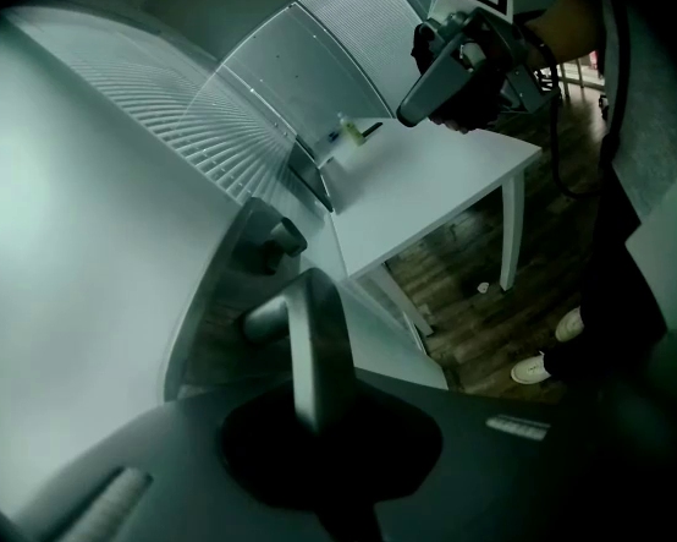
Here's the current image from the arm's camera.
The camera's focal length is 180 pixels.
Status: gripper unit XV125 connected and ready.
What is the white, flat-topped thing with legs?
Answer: A table
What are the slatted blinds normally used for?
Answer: They are used to control light and give privacy at a window.
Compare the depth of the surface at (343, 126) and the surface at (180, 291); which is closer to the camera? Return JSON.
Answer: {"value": "surface at (180, 291)"}
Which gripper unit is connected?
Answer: XV125
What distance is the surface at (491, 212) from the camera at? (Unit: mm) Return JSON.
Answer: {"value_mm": 998}
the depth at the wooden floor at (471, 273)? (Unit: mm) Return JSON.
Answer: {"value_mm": 921}
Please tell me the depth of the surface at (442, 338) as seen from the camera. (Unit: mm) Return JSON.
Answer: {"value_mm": 850}
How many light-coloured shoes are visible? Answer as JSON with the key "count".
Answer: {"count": 2}
